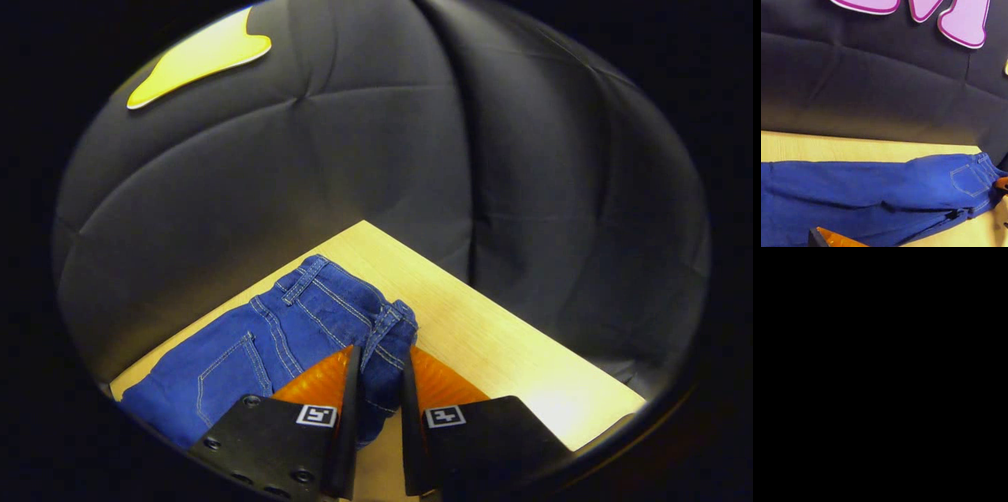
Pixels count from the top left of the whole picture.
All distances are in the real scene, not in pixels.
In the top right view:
**Question:** Give me the direct distance from point (836, 246) to point (931, 5).
**Answer:** around 0.385 meters

**Question:** distance between point (866, 42) and point (916, 126)?
**Answer:** around 0.312 meters

**Question:** How far back from the lens is point (924, 28)?
**Answer:** around 0.389 meters

**Question:** What is the distance between the camera and point (836, 246)?
**Answer:** around 0.127 meters

**Question:** For the log: distance between point (924, 28) and point (775, 230)?
**Answer:** around 0.439 meters

**Question:** Point (866, 42) vs point (916, 126), which is nearer the lens?
**Answer:** point (866, 42)

**Question:** Is the distance from the camera to point (775, 230) smaller than the distance from the camera to point (931, 5)?
**Answer:** yes

